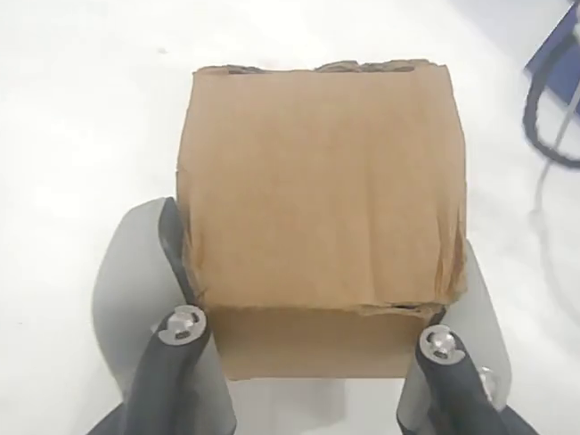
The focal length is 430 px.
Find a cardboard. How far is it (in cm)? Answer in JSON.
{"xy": [322, 190], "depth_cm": 11.1}
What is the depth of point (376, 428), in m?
0.212
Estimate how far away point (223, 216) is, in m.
0.110
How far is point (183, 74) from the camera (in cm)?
32.1
